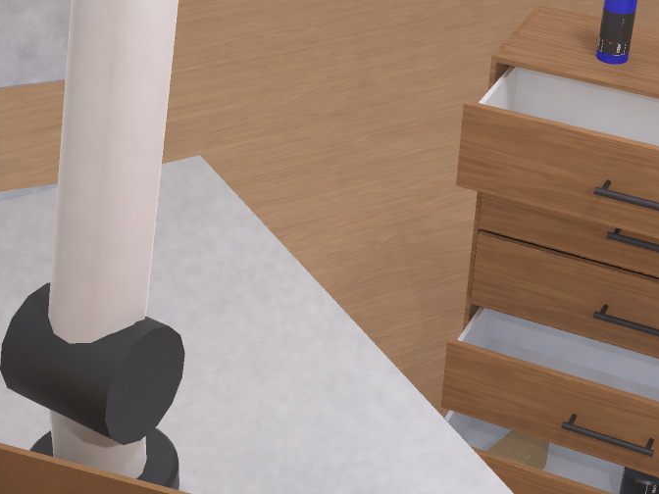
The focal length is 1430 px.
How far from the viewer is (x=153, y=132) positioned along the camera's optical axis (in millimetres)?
1089

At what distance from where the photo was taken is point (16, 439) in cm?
132.7

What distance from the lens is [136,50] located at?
105.0cm

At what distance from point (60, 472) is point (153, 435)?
16.6 centimetres

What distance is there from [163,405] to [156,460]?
79 millimetres

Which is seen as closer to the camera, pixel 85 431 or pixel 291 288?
pixel 85 431

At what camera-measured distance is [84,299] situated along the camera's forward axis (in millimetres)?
1127

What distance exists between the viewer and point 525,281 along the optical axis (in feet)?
7.526

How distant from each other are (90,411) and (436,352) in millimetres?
1661

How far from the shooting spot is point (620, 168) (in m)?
1.969

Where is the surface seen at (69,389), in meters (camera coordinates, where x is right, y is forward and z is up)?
(-0.209, 1.143, -0.114)

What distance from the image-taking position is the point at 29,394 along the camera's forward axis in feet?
3.869

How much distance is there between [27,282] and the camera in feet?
5.052

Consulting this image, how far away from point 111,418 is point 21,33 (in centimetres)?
115.7

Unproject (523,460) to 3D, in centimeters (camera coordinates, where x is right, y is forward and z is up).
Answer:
(32.2, 238.8, -35.5)

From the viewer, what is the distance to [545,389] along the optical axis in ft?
7.389

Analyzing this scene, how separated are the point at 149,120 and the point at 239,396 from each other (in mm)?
396

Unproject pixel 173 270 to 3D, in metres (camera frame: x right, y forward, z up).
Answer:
(-0.172, 1.570, -0.025)

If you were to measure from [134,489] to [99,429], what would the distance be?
2.57 inches
